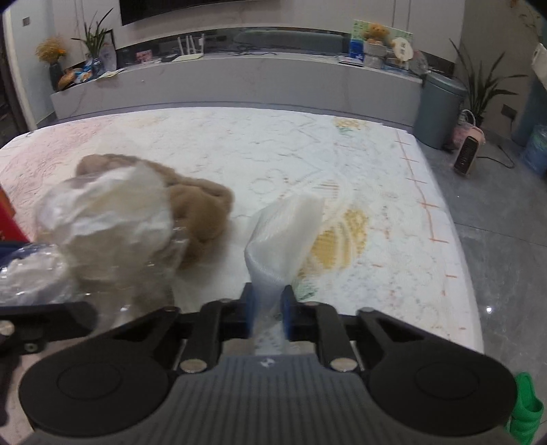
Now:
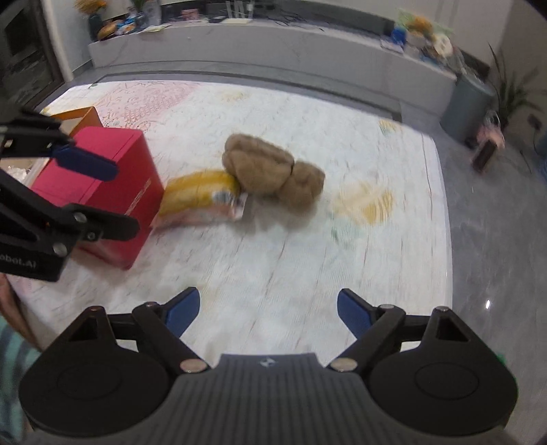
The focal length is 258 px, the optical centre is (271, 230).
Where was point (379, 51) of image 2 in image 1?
[337, 65]
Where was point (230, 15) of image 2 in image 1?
[182, 53]
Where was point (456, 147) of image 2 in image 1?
[433, 154]
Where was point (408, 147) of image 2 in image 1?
[379, 145]
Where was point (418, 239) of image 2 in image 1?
[419, 281]
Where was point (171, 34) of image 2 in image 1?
[125, 78]
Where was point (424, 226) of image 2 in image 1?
[425, 256]
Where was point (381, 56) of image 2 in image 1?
[339, 72]
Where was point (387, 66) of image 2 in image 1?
[347, 82]
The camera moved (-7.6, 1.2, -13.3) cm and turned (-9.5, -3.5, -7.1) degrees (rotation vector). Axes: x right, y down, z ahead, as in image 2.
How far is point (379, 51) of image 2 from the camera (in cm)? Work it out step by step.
In image 1: (337, 65)
Lens distortion: too large to triangulate
Depth ≈ 109.9 cm
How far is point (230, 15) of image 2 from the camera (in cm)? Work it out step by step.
In image 1: (182, 53)
Lens distortion: too large to triangulate
Depth ≈ 130.9 cm
